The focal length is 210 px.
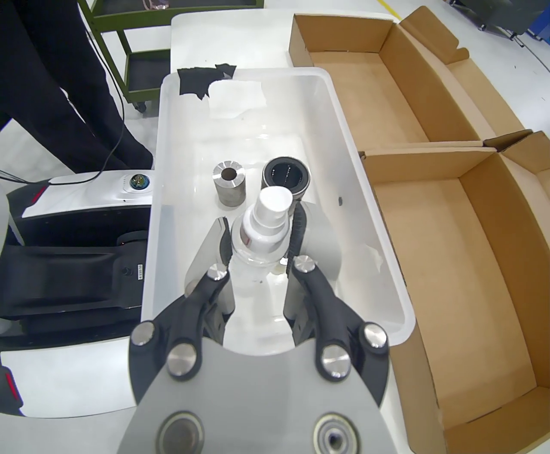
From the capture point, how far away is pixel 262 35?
43.5 cm

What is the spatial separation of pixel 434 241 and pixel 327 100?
0.236 meters

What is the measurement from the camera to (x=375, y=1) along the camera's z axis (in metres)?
2.127

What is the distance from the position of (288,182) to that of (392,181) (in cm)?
17.3

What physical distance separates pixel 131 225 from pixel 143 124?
78.7 cm

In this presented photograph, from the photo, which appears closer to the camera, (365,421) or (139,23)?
(365,421)

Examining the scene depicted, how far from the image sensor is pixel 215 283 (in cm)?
8.4

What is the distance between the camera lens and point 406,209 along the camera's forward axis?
28.8 centimetres

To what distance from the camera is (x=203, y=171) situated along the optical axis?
299 mm

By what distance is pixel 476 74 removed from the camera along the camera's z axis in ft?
1.393

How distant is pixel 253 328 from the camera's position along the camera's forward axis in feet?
0.755

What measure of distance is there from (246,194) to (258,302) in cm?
14.2

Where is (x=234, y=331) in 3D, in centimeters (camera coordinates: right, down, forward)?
(-3.8, 12.3, 22.8)

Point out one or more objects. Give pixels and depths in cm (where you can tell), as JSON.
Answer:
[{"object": "clear bin", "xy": [278, 73]}, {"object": "black ring-shaped bearing", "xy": [285, 176]}, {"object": "grey metal cylinder", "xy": [228, 182], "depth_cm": 23.6}]

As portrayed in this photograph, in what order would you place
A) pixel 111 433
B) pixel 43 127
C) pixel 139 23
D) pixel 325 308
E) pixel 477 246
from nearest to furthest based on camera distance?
pixel 325 308 < pixel 477 246 < pixel 111 433 < pixel 43 127 < pixel 139 23

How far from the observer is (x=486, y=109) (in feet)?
1.313

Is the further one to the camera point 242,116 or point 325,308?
point 242,116

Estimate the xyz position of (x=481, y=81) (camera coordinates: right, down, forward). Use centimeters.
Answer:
(49.1, -32.1, 41.7)
